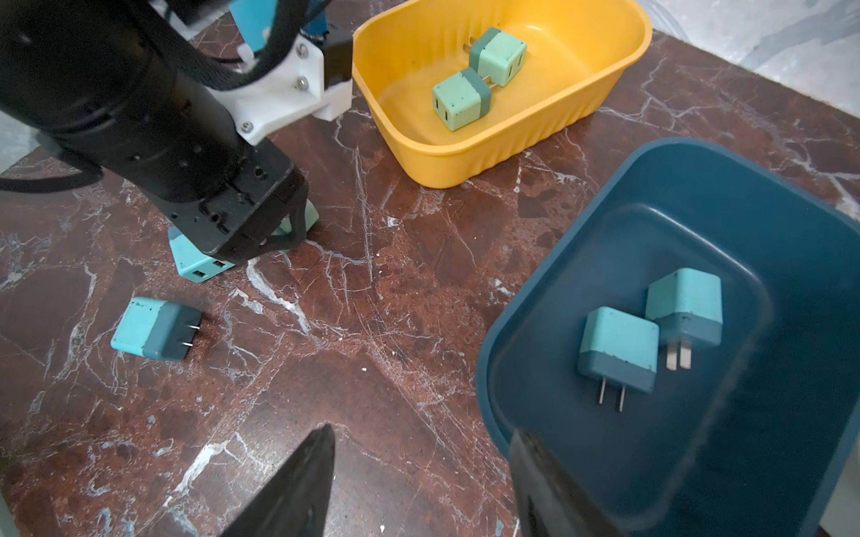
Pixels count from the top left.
I need to line up with the blue box at x=768, y=209. How far sideways?
[a] 241 mm to the right
[b] 241 mm to the left
Answer:
a
Homework: in the wrist camera image, how far above or below the gripper axis is the blue box at x=768, y=209?
[a] 30 mm up
[b] 30 mm down
Answer:
a
What is the forward (approach-axis) distance from the jaw tips to the blue box at x=768, y=209?
[a] 258 mm
[b] 145 mm
[c] 461 mm
Answer:
b
